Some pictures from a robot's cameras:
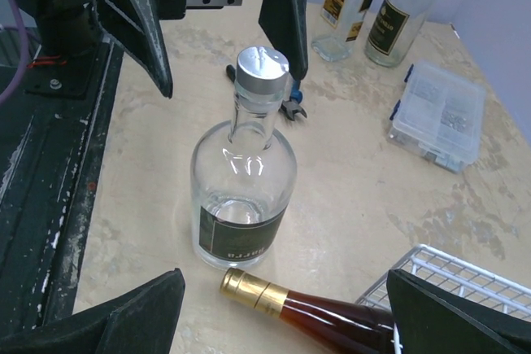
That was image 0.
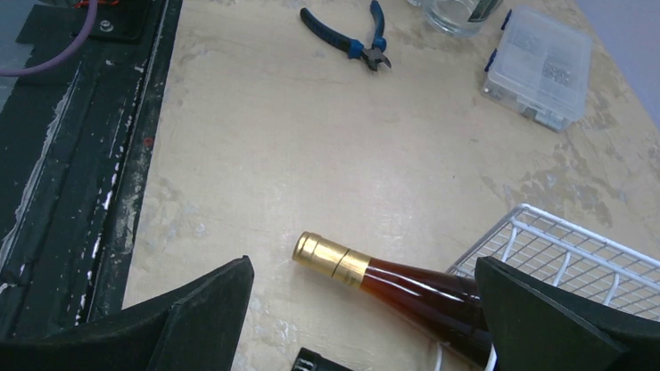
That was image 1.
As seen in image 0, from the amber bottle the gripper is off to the left.
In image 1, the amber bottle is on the right.
